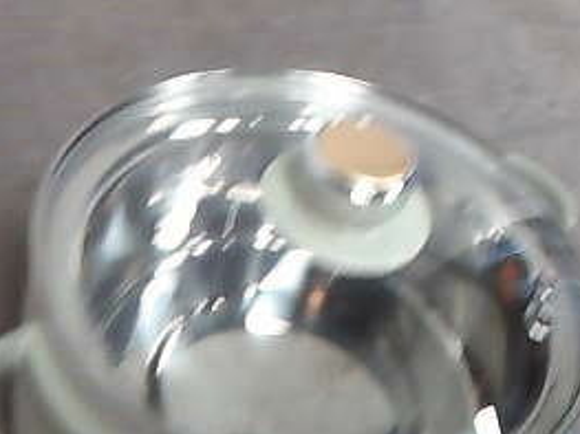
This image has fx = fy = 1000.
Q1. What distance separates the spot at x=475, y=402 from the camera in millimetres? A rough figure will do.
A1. 459

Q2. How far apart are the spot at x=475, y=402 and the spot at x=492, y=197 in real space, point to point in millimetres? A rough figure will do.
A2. 99

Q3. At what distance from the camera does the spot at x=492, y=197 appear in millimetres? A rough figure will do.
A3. 478

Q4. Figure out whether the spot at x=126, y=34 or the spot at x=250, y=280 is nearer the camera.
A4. spot at x=250, y=280

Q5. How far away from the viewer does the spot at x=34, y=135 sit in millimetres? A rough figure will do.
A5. 640

